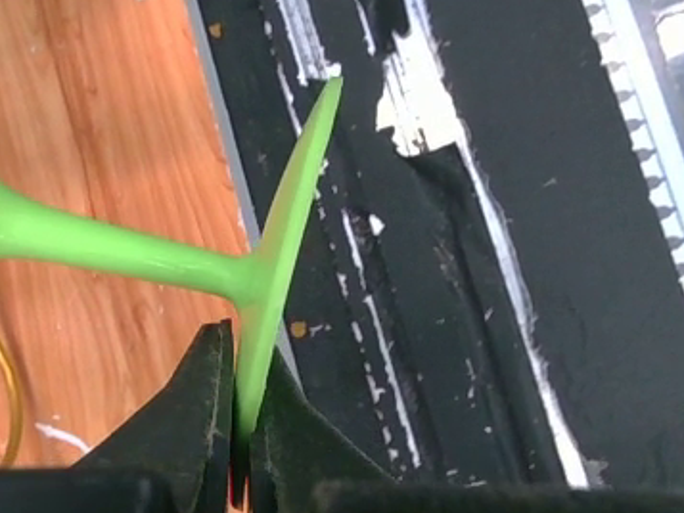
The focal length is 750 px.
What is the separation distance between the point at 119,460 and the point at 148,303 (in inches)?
9.75

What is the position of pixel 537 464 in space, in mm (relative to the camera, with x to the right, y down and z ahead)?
(70, 75, 282)

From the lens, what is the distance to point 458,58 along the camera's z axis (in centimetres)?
28.9

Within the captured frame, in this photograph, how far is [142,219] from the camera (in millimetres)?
321

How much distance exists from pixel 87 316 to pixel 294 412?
25.2 cm

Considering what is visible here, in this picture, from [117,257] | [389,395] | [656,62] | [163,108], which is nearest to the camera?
[117,257]

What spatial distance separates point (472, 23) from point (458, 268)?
0.302 ft

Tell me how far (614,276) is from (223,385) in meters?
0.201

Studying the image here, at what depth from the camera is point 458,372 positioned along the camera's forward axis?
29.0 cm

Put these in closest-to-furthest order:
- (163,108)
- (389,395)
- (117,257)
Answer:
(117,257) < (389,395) < (163,108)

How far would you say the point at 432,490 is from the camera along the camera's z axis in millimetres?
35

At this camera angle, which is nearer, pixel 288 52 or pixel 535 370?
pixel 535 370

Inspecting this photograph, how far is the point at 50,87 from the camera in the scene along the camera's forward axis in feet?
1.091

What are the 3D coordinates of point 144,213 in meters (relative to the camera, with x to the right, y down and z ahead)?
(-0.086, -0.019, 0.321)

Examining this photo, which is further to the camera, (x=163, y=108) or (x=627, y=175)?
(x=163, y=108)

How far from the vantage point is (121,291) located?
0.323m

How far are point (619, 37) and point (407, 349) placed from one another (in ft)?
0.445

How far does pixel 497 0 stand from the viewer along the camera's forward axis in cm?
28.5

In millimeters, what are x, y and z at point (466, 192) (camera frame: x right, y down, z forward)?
(46, -24, 288)

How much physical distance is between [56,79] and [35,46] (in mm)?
20

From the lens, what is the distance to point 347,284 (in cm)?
30.0

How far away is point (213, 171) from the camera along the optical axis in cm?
31.4

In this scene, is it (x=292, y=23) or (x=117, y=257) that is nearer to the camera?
(x=117, y=257)
